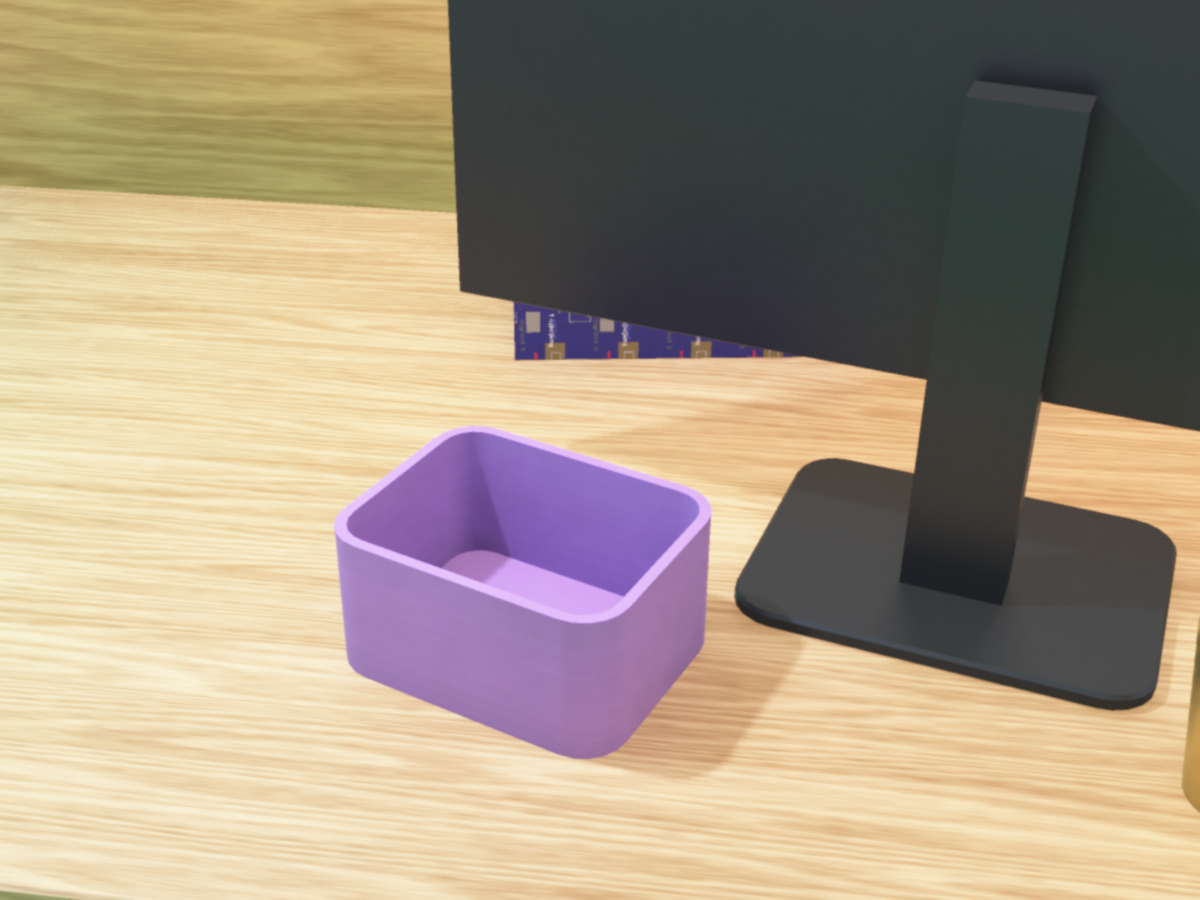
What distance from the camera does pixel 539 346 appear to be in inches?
41.99

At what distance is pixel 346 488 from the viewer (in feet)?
3.052

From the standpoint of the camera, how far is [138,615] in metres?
0.822

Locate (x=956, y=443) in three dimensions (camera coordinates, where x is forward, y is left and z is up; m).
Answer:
(0.783, -0.180, 0.003)

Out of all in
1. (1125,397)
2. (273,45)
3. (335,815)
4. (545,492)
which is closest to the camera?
(335,815)

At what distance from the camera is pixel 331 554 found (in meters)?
0.871

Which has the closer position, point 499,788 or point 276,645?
point 499,788

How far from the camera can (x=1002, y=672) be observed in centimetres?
77.4

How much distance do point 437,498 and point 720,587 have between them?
6.38 inches

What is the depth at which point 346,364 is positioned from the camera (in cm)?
106.5

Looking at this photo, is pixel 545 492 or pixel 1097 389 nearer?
pixel 1097 389

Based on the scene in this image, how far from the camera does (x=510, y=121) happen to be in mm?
821

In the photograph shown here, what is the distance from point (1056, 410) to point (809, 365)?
16.7cm

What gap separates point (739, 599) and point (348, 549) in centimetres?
21.5

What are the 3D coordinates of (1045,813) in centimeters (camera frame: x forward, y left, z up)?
(70.3, -20.2, -16.5)

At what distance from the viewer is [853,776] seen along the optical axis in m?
0.722

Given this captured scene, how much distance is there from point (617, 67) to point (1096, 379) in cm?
28.6
